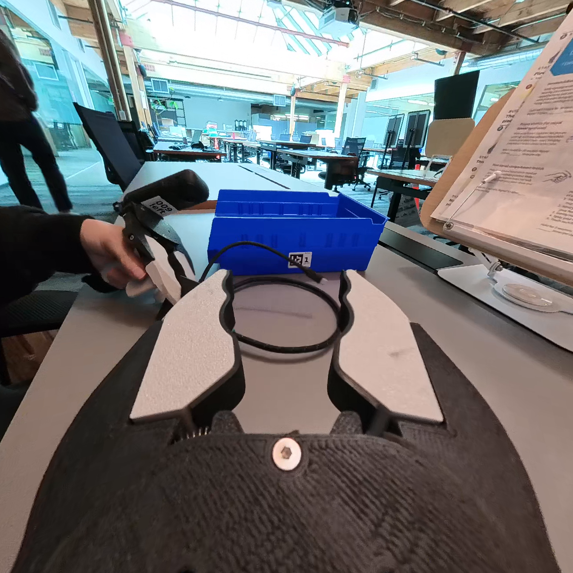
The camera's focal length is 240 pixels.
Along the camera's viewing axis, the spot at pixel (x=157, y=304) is 33 centimeters out.
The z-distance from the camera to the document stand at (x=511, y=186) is 33 centimeters.
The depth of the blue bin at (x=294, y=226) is 37 centimeters.
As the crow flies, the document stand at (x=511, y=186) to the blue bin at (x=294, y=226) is 30 centimeters.
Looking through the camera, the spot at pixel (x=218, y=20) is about 471 centimeters away.
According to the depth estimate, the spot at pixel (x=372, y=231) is 40 centimeters from the camera.
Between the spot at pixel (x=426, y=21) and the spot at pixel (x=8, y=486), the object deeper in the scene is the spot at pixel (x=426, y=21).
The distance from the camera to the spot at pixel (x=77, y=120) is 454 centimeters.
